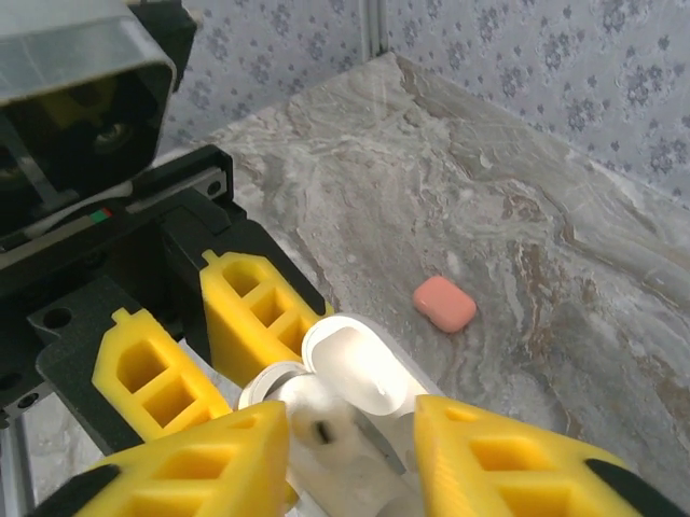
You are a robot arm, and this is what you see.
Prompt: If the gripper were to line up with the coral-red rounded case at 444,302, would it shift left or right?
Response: right

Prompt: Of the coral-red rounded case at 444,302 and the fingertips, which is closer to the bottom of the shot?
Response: the fingertips

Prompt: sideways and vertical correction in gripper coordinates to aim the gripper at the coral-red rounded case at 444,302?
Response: 9.4 centimetres to the right and 14.8 centimetres down

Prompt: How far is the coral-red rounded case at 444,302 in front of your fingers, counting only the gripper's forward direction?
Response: around 28.5 centimetres

